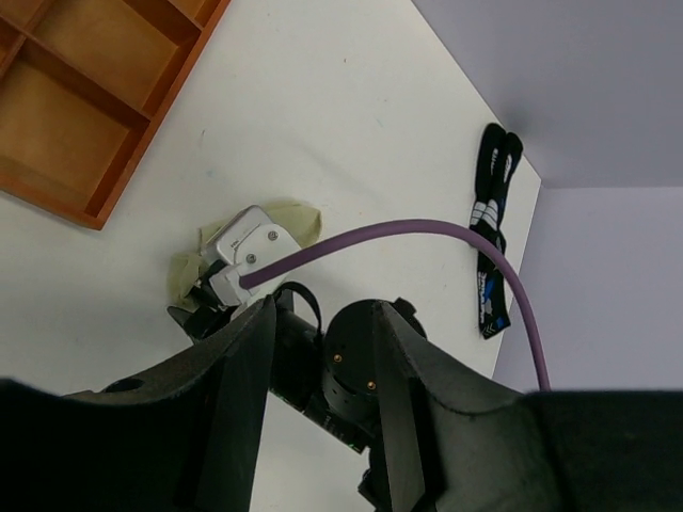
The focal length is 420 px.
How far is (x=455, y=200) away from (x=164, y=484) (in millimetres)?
670

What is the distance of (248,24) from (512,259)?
68.3cm

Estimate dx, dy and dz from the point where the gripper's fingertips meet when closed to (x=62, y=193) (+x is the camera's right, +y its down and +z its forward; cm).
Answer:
(-19.9, -6.6, 15.6)

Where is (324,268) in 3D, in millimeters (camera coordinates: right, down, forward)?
(-18, 11, 501)

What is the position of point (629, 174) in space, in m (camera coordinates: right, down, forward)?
(0.548, -0.160, 0.783)

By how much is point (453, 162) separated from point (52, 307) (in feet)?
1.859

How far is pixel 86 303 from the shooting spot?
1.083 feet

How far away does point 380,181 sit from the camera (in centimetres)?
55.3

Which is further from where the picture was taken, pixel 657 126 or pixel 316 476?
pixel 657 126

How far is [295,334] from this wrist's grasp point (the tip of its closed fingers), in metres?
0.149

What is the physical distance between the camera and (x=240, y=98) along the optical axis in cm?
40.2

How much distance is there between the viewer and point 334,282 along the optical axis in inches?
20.29

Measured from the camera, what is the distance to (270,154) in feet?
1.416

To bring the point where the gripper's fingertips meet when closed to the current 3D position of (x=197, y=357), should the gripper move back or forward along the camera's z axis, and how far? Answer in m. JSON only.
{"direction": "back", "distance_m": 0.058}

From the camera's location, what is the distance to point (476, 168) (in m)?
0.719

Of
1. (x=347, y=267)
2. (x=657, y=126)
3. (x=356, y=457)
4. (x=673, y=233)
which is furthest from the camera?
(x=673, y=233)

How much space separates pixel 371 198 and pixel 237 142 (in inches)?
7.94

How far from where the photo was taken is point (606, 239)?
32.56 inches

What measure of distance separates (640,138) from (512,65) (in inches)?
10.20

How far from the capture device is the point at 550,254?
35.20 inches

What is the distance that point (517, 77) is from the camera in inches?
25.00

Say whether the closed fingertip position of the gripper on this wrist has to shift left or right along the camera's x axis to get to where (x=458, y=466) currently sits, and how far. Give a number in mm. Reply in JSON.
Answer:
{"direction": "right", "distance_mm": 21}

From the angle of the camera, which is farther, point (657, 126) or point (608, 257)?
point (608, 257)

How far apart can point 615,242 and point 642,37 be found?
0.435m

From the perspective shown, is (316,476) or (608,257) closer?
(316,476)

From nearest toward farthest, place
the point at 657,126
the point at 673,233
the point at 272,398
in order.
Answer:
1. the point at 272,398
2. the point at 657,126
3. the point at 673,233

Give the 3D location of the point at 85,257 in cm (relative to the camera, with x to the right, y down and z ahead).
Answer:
(-20.0, -0.1, 32.6)
